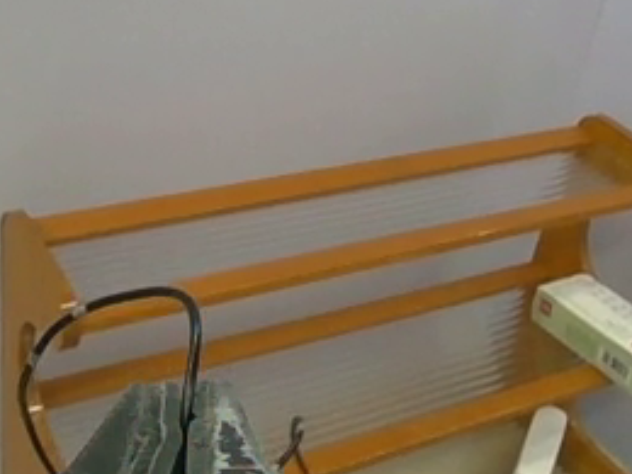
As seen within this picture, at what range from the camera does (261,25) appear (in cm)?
71.1

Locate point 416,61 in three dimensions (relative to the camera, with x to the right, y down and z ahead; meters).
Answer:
(0.076, -0.136, 0.818)

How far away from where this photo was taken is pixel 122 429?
0.117m

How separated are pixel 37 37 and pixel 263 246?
0.222m

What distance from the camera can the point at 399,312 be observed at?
837 millimetres

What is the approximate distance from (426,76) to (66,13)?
319 millimetres

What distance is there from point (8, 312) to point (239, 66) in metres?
0.229

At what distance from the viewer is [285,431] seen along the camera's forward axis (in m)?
0.824

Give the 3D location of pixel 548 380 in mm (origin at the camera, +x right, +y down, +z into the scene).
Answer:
(172, 107, 799)

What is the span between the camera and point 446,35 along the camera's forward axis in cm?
82.2

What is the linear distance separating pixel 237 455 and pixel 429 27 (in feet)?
2.380

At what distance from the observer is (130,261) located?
2.300 feet

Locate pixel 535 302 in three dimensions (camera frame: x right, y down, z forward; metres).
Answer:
(0.175, 0.053, 0.860)

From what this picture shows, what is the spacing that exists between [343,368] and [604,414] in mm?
328

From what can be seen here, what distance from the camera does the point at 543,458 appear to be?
2.894ft

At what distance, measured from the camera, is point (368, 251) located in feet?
2.175

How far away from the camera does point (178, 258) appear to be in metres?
0.723

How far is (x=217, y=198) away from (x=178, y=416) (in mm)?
562
